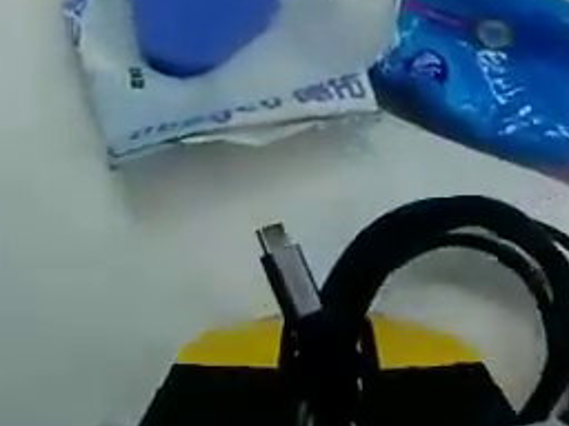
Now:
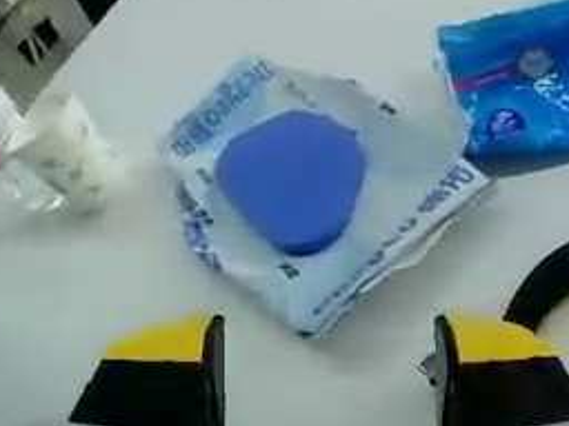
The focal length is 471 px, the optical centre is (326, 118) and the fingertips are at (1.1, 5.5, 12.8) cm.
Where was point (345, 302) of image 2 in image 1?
[165, 142]
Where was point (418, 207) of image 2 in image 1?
[293, 92]
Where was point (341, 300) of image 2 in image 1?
[161, 137]
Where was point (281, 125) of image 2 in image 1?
out of view
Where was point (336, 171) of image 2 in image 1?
[240, 11]
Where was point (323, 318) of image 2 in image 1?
[135, 145]
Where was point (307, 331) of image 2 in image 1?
[114, 151]
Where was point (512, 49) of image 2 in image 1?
[480, 5]
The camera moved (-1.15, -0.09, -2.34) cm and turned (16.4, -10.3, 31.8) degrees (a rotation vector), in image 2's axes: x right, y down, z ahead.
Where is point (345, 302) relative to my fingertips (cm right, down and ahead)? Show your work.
Same point in image 1: (165, 142)
Lens distortion: too large to triangulate
Depth by eye ≈ 16.9 cm
Right of the camera ≈ 0.7 cm
Down from the camera ≈ 7.0 cm
Offset = (right, down, depth) - fingertips = (0.7, 7.0, 16.9) - (1.1, 5.5, 12.8) = (-0.4, 1.5, 4.1) cm
Between the fingers? no
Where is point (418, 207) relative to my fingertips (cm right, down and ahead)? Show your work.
Same point in image 1: (293, 92)
Lens distortion: too large to triangulate
Depth by eye ≈ 19.8 cm
Right of the camera ≈ 4.0 cm
Down from the camera ≈ 3.9 cm
Offset = (right, down, depth) - fingertips = (4.0, 3.9, 19.8) - (1.1, 5.5, 12.8) = (2.9, -1.6, 7.0) cm
Between the fingers? no
